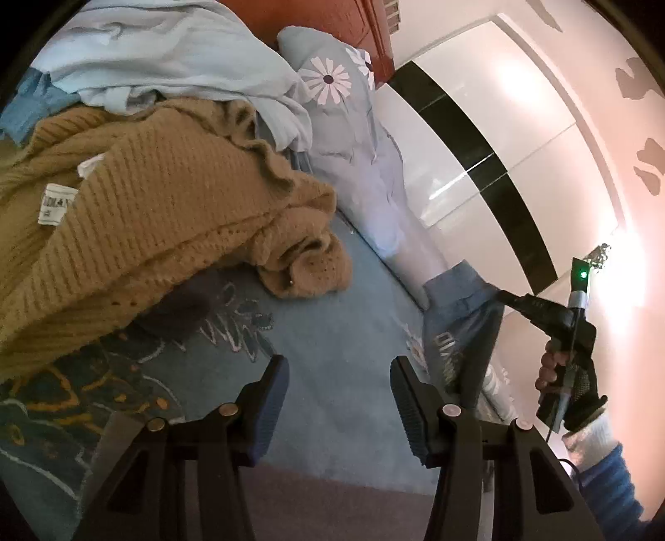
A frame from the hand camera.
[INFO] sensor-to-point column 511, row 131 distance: 124 centimetres
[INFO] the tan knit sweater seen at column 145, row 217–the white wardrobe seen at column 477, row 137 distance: 196 centimetres
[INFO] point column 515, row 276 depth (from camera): 171 centimetres
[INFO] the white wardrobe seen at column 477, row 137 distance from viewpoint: 135 centimetres
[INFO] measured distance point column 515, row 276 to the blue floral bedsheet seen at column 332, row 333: 207 centimetres
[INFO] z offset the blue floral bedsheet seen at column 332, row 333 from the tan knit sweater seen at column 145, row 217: 18 centimetres
